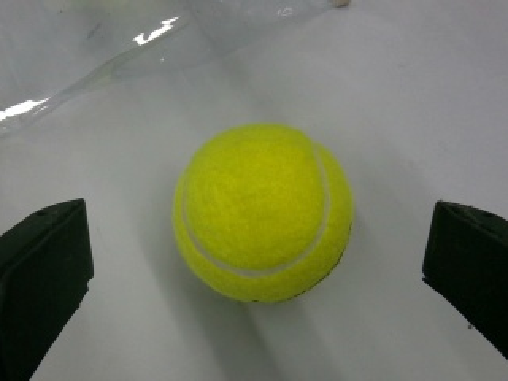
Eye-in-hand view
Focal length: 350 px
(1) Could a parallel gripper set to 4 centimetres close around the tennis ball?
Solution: no
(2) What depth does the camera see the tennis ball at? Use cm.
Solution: 10.0
